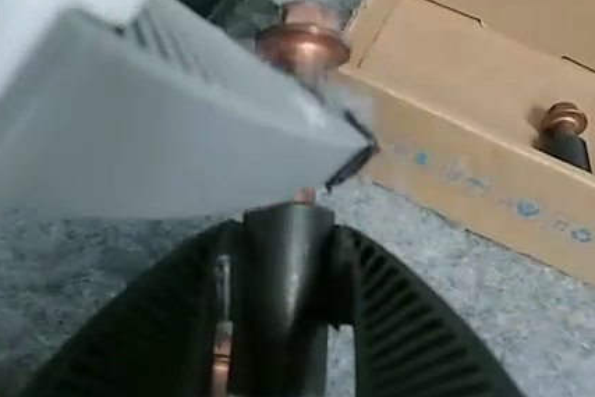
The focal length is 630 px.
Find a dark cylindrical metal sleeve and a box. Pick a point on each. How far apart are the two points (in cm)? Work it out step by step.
Dark cylindrical metal sleeve: pixel (279, 360), depth ≈ 11.4 cm
Box: pixel (477, 32), depth ≈ 35.6 cm
Offset across the image ≈ 13.3 cm
Depth offset = 35.6 − 11.4 = 24.2 cm
Total distance = √(offset across the image² + depth offset²) = √(13.3² + 24.2²) = 27.6 cm
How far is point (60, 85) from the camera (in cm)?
6.2
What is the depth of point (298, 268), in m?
0.116
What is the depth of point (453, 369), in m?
0.087
